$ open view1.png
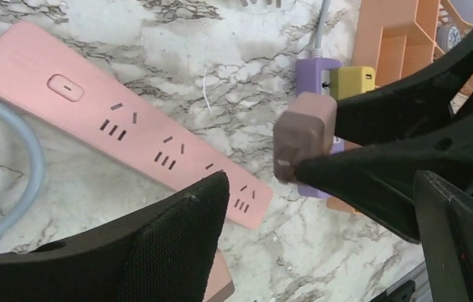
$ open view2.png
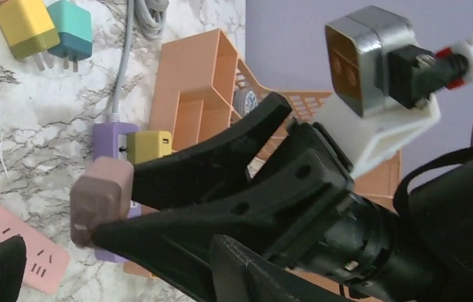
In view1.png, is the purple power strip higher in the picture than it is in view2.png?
Yes.

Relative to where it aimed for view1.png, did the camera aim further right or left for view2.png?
Right.

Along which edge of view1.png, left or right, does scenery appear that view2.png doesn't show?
Left.

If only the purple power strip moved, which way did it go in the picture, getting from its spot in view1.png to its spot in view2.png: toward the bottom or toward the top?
Toward the bottom.

